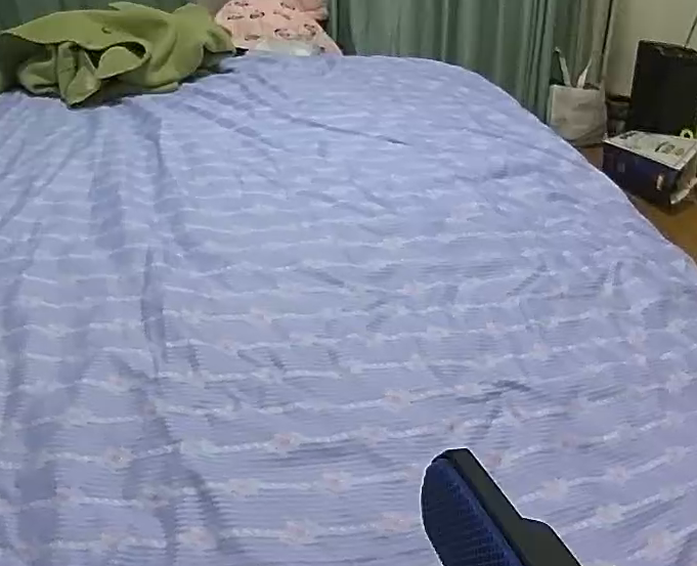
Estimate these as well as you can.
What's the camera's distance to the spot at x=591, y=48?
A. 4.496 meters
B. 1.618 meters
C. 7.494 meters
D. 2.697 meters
D. 2.697 meters
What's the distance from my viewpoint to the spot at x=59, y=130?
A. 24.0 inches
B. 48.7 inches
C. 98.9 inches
B. 48.7 inches
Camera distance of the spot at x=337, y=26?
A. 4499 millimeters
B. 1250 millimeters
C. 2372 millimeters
C. 2372 millimeters
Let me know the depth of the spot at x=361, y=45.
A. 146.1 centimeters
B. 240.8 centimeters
B. 240.8 centimeters
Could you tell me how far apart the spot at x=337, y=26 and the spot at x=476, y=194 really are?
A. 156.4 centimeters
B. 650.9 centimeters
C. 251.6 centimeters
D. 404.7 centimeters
A. 156.4 centimeters
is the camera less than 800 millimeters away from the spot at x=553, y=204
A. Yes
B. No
B. No
